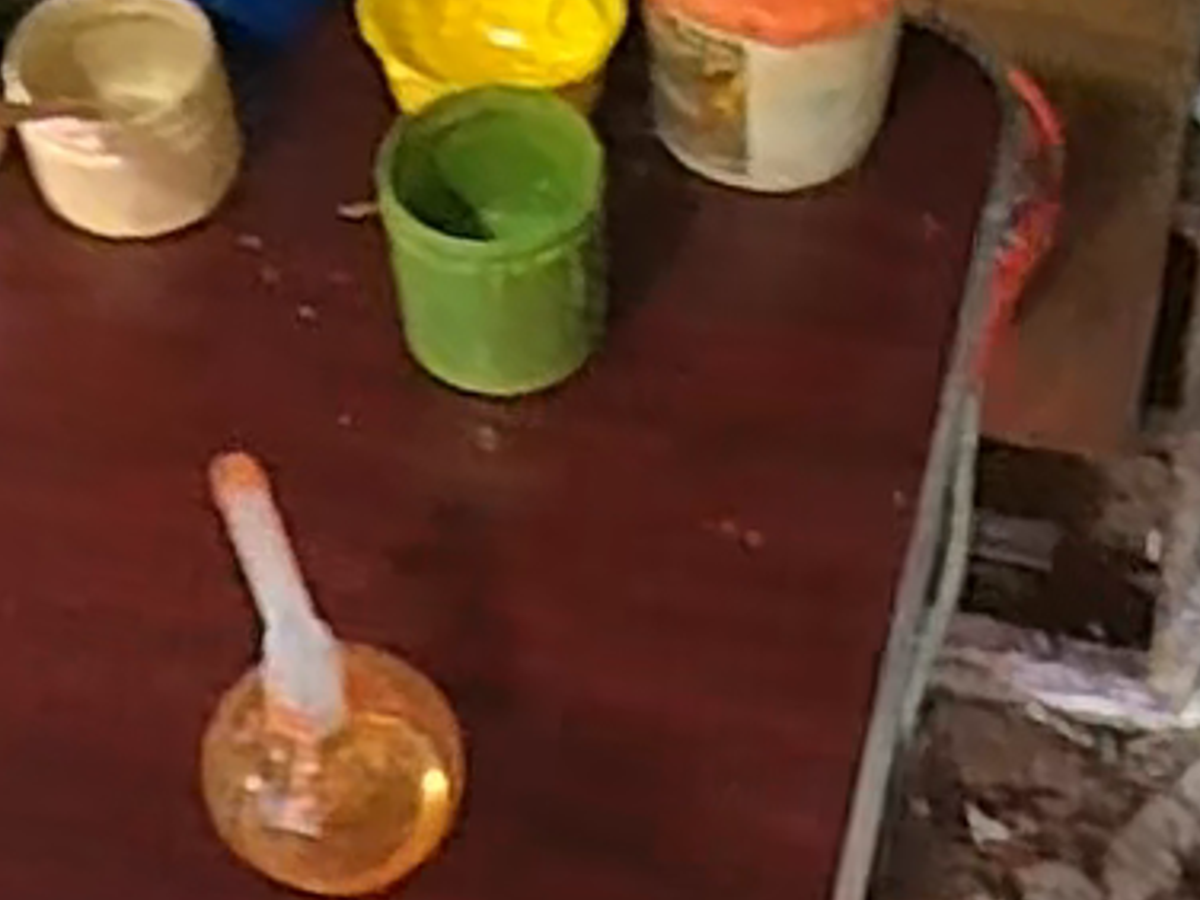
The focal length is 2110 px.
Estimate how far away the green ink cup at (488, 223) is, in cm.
87.1
